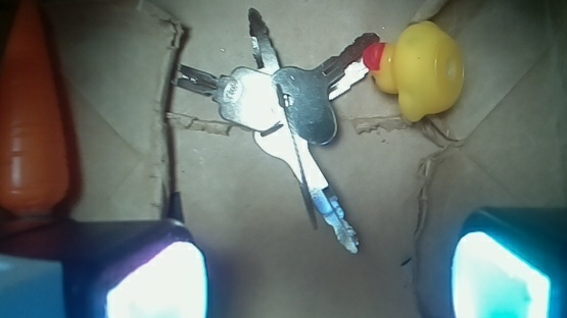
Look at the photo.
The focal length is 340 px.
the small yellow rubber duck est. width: 0.029 m.
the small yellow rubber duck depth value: 0.107 m.
